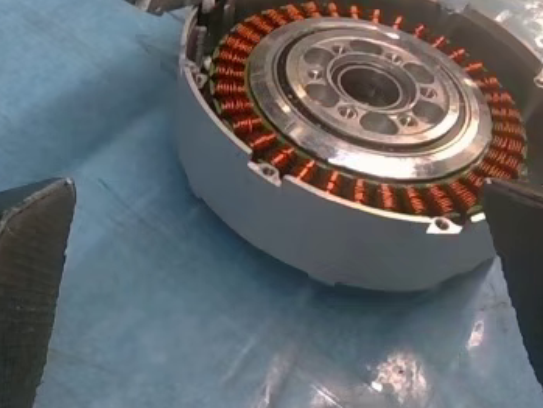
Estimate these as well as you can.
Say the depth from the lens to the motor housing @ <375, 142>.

5.4 inches

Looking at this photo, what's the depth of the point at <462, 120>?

5.8 inches

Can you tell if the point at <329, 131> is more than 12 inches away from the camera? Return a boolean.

False

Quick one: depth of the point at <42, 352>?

3.5 inches

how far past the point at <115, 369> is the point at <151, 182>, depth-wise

1.2 inches

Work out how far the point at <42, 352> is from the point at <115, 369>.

1.4 inches

